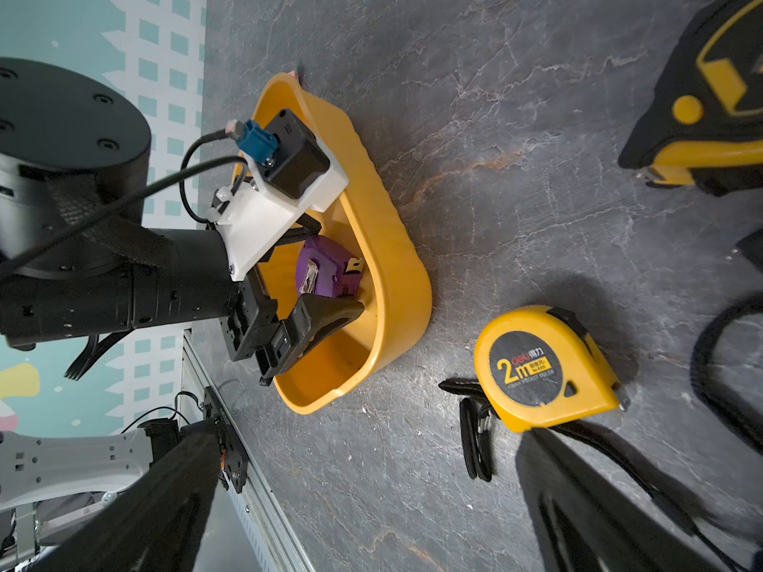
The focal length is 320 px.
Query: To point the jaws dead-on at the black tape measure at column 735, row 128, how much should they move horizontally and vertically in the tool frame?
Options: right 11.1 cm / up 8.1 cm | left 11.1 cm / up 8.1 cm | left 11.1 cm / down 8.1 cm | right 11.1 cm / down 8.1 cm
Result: right 11.1 cm / up 8.1 cm
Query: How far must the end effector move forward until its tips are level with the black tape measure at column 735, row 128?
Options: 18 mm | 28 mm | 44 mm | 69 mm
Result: 44 mm
